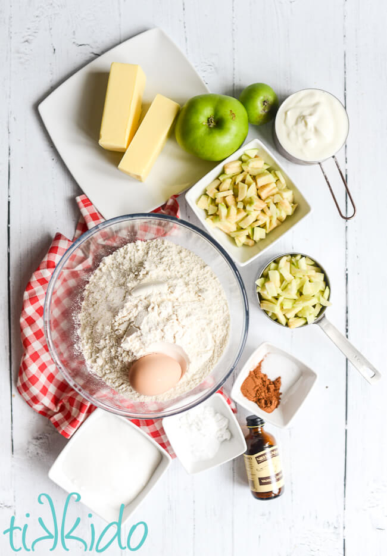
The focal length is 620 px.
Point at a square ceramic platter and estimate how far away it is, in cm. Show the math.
Location: (86, 116)
Endpoints: (108, 218), (138, 36)
Apparent size = sqrt((138 - 108)**2 + (218 - 36)**2) = 184 px
True size ~ 22.4 cm
Depth = focal length * true size / apparent size = 620 * 22.4 / 184 = 75.5 cm
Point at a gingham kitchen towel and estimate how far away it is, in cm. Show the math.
Location: (37, 350)
Endpoints: (64, 434), (78, 197)
Apparent size = sqrt((78 - 64)**2 + (434 - 197)**2) = 237 px
True size ~ 28.6 cm
Depth = focal length * true size / apparent size = 620 * 28.6 / 237 = 74.8 cm
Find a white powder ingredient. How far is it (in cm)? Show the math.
Location: (153, 314)
Endpoints: (80, 336), (223, 291)
Apparent size = sqrt((223 - 80)**2 + (336 - 291)**2) = 150 px
True size ~ 16.6 cm
Depth = focal length * true size / apparent size = 620 * 16.6 / 150 = 68.6 cm
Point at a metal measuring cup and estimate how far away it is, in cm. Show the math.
Location: (319, 162)
Endpoints: (286, 98), (351, 217)
Apparent size = sqrt((351 - 286)**2 + (217 - 98)**2) = 136 px
True size ~ 16.3 cm
Depth = focal length * true size / apparent size = 620 * 16.3 / 136 = 74.3 cm
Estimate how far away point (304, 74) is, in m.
0.772
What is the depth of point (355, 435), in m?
0.783
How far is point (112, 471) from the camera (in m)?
0.744
